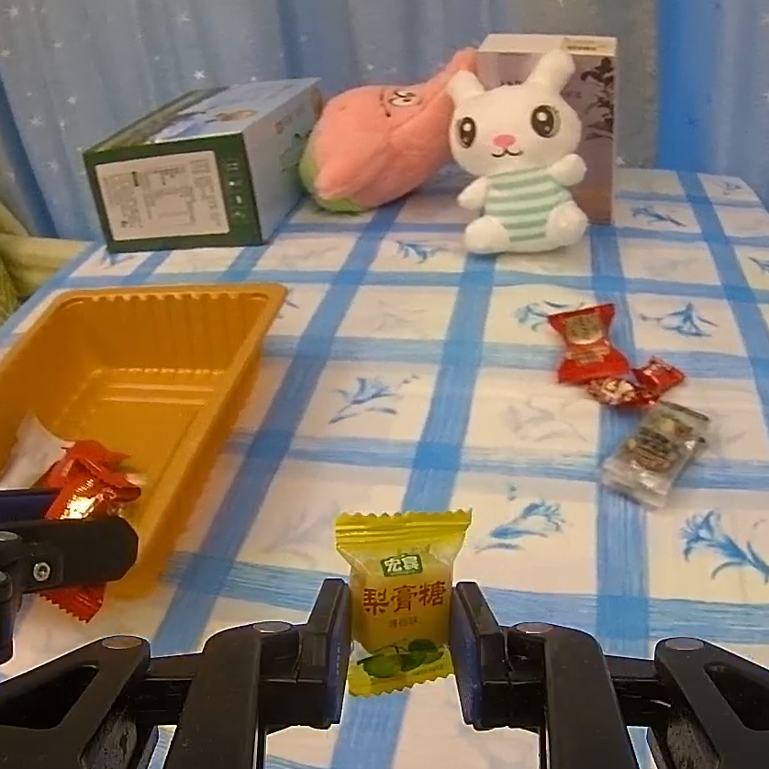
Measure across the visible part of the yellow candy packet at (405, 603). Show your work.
Actual size ≈ 3.7 cm
Opposite edges: (403, 513), (407, 687)
Size in the image = √((407 − 403)² + (687 − 513)²) = 174 px
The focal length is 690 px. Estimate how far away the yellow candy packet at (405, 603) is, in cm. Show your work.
Depth = focal length × actual size ÷ size in the image = 690 × 3.7 ÷ 174 = 14.7 cm
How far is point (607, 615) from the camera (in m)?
0.34
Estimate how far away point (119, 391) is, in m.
0.53
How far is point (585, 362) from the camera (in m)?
0.47
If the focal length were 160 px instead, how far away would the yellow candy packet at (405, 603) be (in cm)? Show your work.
Depth = focal length × actual size ÷ size in the image = 160 × 3.7 ÷ 174 = 3.4 cm
